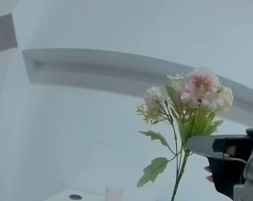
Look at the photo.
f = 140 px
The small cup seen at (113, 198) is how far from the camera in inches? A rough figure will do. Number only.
20
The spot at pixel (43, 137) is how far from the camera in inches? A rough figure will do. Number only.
31
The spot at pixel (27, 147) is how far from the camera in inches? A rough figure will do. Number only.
30
